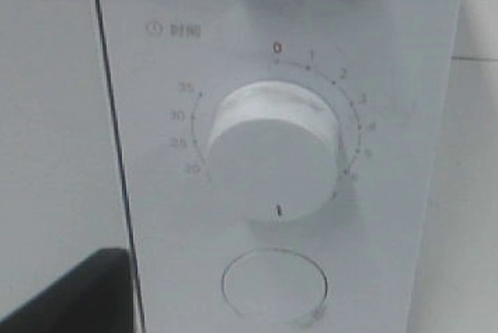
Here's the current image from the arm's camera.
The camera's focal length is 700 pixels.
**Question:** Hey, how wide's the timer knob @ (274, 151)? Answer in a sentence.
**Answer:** The timer knob @ (274, 151) has a width of 3.5 cm.

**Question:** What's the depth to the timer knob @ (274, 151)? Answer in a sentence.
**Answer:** From the viewpoint of this photo, the timer knob @ (274, 151) is 18.5 cm away.

